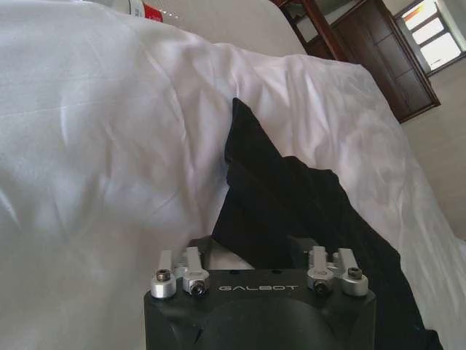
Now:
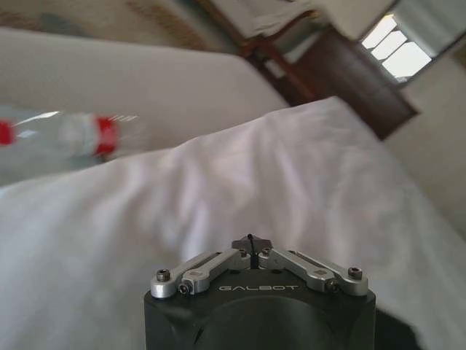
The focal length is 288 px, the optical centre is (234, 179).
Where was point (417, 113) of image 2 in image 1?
[438, 104]
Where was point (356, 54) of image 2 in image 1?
[391, 30]
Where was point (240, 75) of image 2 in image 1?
[274, 20]
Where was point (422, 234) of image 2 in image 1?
[416, 202]
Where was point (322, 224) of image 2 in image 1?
[337, 151]
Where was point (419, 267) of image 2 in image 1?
[408, 221]
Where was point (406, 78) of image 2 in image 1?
[434, 67]
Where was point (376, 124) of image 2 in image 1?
[394, 107]
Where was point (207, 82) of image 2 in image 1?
[242, 16]
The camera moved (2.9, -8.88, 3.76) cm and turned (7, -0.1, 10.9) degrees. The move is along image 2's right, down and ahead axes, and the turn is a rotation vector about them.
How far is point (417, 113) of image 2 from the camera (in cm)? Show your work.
Same point in image 1: (438, 104)
Lens distortion: small
Corrected for the turn = (438, 104) rotated by (-7, 0.1, -10.9) degrees = (418, 105)
Shift in y = 105 - 113 = -8 px, too small to triangulate
Depth by eye: about 255.7 cm
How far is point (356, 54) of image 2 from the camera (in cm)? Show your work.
Same point in image 1: (391, 30)
Lens distortion: small
Corrected for the turn = (391, 30) rotated by (-7, 0.1, -10.9) degrees = (356, 47)
Shift in y = 47 - 54 = -7 px, too small to triangulate
Depth by eye: about 262.0 cm
